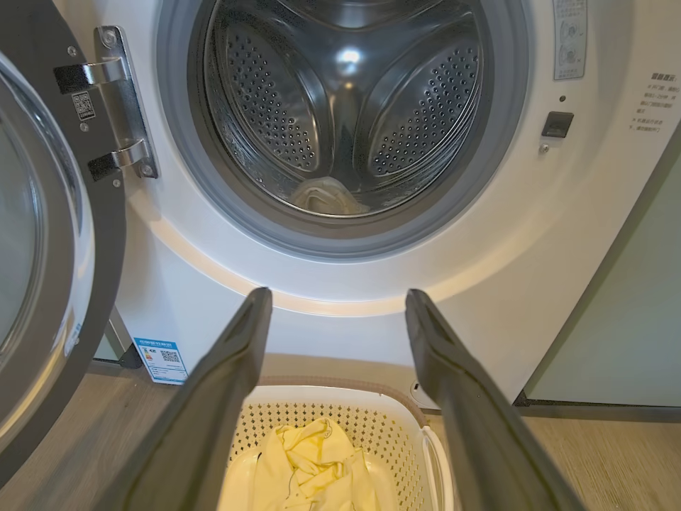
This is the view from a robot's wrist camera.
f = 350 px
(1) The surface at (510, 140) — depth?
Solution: 0.316 meters
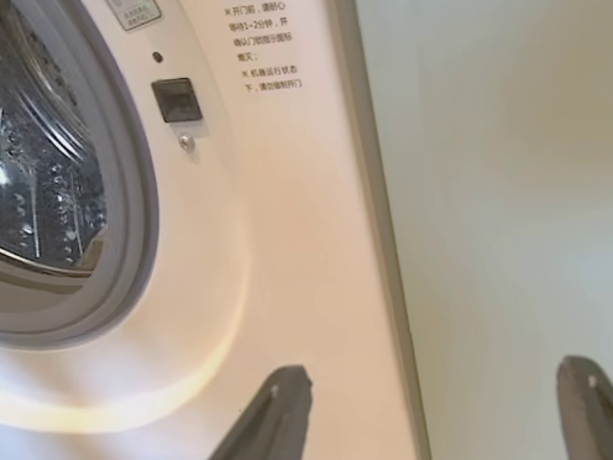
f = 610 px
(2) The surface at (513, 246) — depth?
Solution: 0.304 meters
